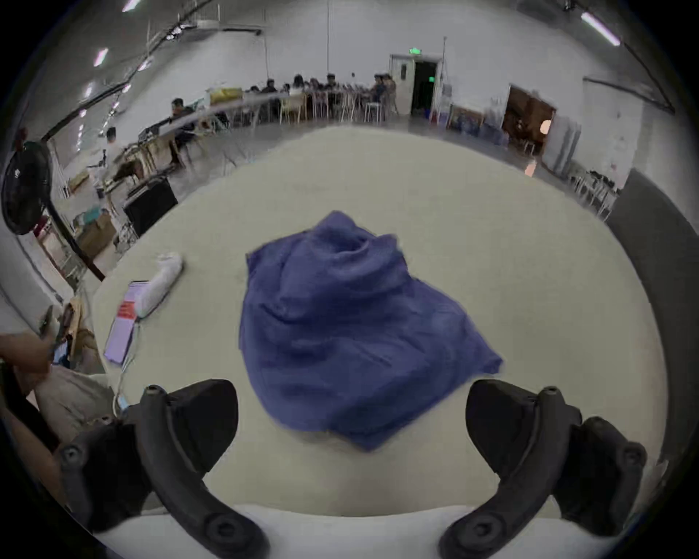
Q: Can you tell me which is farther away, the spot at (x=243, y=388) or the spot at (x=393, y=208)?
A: The spot at (x=393, y=208)
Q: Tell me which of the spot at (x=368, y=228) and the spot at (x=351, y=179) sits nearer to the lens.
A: The spot at (x=368, y=228)
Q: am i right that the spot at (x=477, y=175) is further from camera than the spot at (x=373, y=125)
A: No
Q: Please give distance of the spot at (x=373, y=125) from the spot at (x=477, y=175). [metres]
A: 3.489 m
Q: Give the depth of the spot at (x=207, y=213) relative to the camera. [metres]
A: 0.347 m
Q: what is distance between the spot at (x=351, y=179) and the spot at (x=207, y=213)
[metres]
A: 0.312 m
